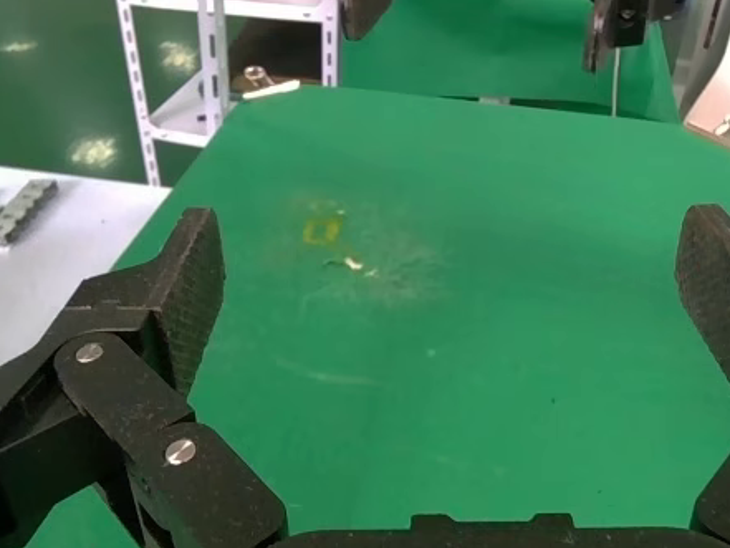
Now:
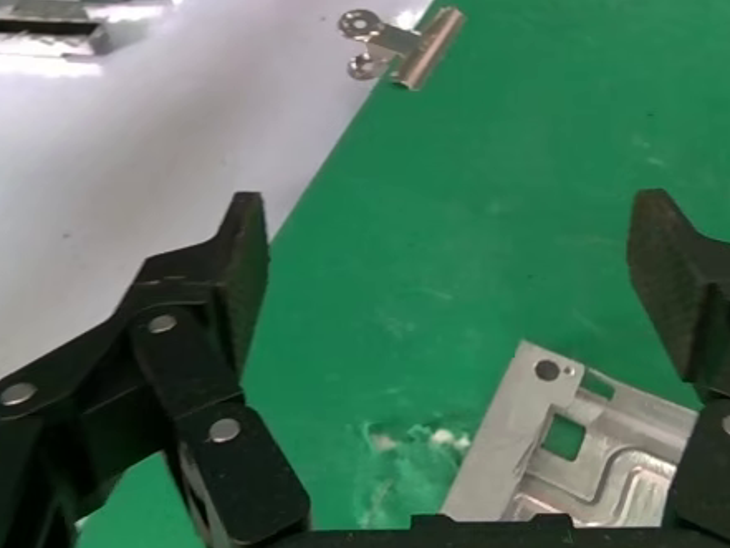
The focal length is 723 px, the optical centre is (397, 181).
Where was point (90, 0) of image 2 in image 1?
out of view
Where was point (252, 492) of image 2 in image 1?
on the gripper
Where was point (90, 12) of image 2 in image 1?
out of view
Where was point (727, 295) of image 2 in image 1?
on the gripper
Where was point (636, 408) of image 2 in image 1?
out of view
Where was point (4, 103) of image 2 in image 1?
out of view
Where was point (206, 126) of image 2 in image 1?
out of view
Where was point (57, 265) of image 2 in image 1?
out of view
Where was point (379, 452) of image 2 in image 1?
out of view
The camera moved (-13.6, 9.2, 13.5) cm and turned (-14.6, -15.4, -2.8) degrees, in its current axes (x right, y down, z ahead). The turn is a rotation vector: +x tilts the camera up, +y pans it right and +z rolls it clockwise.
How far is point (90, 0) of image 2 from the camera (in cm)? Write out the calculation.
In image 1: out of view, so can't triangulate
Depth ≈ 66.5 cm
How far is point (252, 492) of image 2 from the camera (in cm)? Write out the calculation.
In image 1: it moves with the camera, so can't triangulate
Depth ≈ 8.3 cm
